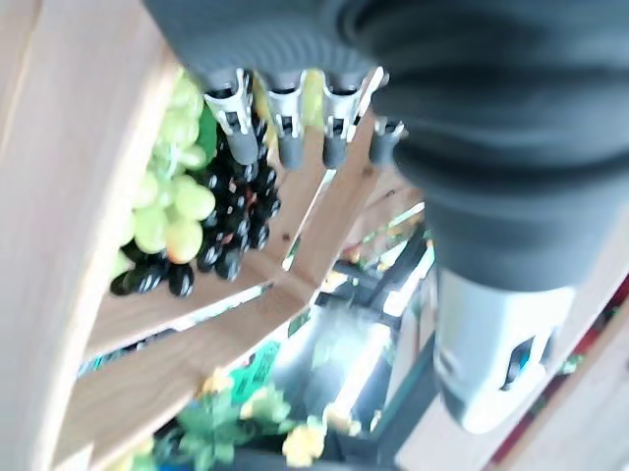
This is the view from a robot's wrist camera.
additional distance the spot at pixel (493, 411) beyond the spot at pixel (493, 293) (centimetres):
3
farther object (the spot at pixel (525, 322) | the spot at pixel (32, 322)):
spot at pixel (32, 322)
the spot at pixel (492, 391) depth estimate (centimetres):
9
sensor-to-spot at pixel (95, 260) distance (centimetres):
9
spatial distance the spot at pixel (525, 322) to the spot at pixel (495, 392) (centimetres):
3
